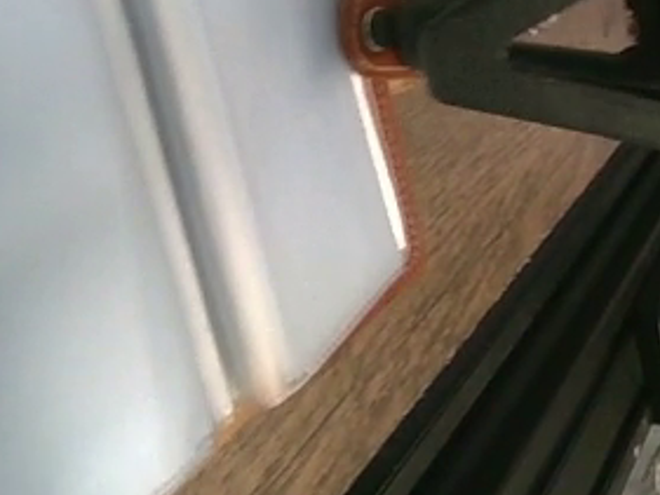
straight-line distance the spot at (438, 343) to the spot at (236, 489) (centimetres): 7.9
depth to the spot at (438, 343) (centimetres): 23.7
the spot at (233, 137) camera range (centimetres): 15.5
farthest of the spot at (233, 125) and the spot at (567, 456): spot at (567, 456)
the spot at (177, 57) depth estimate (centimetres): 14.4
